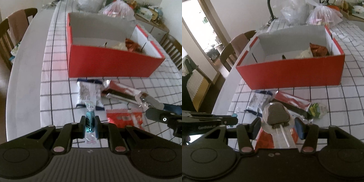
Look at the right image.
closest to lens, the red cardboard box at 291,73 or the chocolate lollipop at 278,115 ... the chocolate lollipop
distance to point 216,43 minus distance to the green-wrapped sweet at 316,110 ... 2476 mm
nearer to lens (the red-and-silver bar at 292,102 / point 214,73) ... the red-and-silver bar at 292,102
